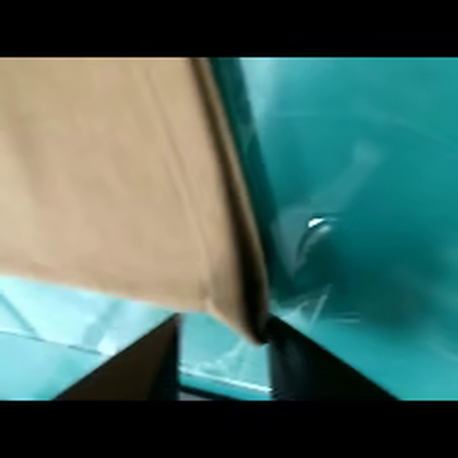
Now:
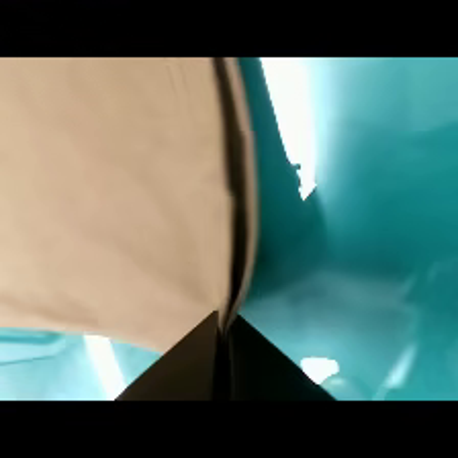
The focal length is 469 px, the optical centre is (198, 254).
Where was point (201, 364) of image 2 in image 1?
on the gripper
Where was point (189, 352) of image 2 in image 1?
on the gripper
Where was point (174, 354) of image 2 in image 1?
on the gripper
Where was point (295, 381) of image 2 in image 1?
on the gripper
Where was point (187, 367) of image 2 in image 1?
on the gripper
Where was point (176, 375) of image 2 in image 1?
on the gripper
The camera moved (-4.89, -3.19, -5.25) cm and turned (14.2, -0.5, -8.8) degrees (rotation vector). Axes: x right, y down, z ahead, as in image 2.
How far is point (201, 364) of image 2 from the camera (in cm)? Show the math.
Same point in image 1: it moves with the camera, so can't triangulate
Depth by eye ~ 12.3 cm
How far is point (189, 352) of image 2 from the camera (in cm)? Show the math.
Same point in image 1: it moves with the camera, so can't triangulate
Depth by eye ~ 13.1 cm
